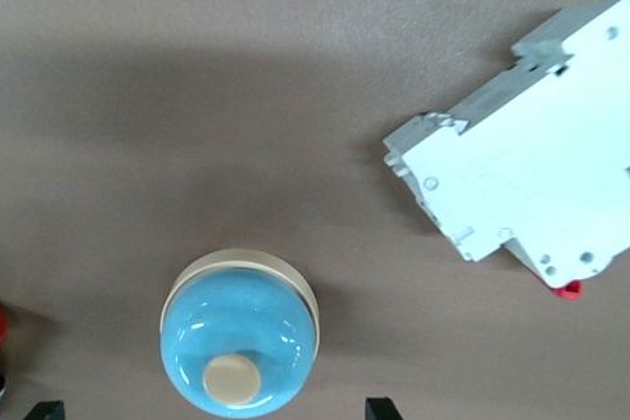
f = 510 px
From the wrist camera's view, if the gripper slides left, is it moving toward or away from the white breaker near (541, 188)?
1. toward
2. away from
2
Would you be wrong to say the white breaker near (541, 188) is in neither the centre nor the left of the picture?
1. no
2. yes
1
